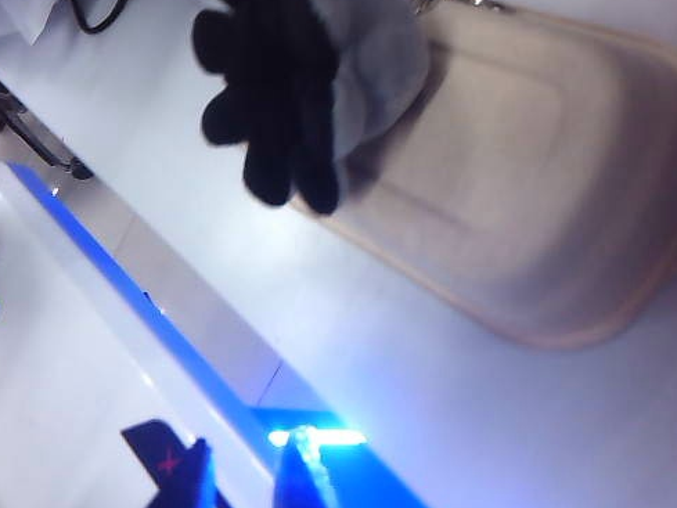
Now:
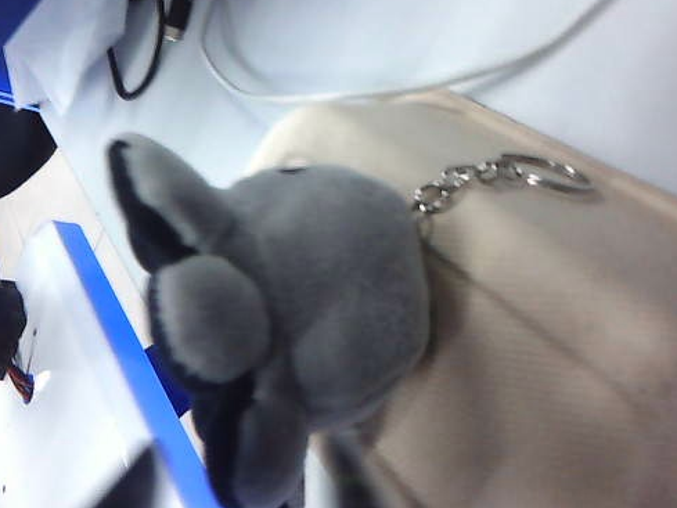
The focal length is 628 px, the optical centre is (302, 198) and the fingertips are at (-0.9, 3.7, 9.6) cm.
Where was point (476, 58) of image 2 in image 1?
out of view
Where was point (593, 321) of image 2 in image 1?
[527, 46]
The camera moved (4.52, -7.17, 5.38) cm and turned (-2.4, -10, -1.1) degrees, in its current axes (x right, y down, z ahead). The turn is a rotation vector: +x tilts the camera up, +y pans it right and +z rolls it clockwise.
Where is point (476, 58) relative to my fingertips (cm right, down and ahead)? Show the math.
In image 1: out of view, so can't triangulate
Estimated depth ~ 19.8 cm
Right of the camera = (x - centre x) * depth / focal length = (476 - 302) * 19.8 / 628 = 5.5 cm
Down from the camera = (y - centre y) * depth / focal length = (58 - 198) * 19.8 / 628 = -4.4 cm
From the fingertips = (right, down, depth) - fingertips = (5.5, -4.4, 19.8) - (-0.9, 3.7, 9.6) = (6.4, -8.1, 10.2) cm
If I closed now, would that point be between the fingertips? no
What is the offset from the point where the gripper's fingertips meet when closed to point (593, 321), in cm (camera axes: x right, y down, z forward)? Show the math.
In image 1: (527, 46)
Lens distortion: small
With the camera's turn undone = (527, 46) rotated by (2.4, 10, 1.1) degrees = (668, 9)
Disparity in y = 9 - 321 = -312 px
Pixels from centre = 9 - 198 = -189 px
Depth = (focal length * move down - pixels from centre * move ahead) / disparity = (628 * (-7.17) - (-189) * 5.38) / (-312) = (-4502.76 - (-1016.82)) / (-312) = -3485.94 / (-312) = 11.2 cm
Right of the camera = (x - centre x) * depth / focal length = (593 - 302) * 11.2 / 628 = 5.2 cm
Down from the camera = (y - centre y) * depth / focal length = (321 - 198) * 11.2 / 628 = 2.2 cm
From the fingertips = (right, down, depth) - fingertips = (5.2, 2.2, 11.2) - (-0.9, 3.7, 9.6) = (6.1, -1.5, 1.6) cm
If I closed now, would that point be between the fingertips? no
